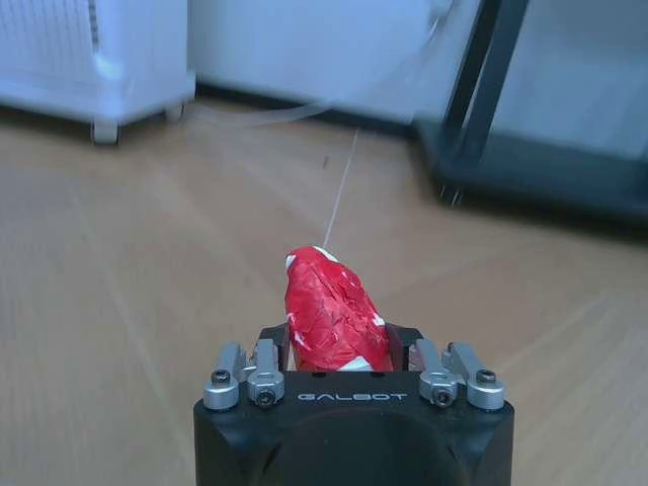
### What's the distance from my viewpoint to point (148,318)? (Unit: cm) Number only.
35.6

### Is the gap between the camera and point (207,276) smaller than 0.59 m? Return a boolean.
True

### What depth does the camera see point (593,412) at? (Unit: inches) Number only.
13.7

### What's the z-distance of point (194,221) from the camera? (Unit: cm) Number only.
52.2

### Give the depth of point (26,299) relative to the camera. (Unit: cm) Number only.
35.1

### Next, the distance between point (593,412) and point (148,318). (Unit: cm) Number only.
40.7

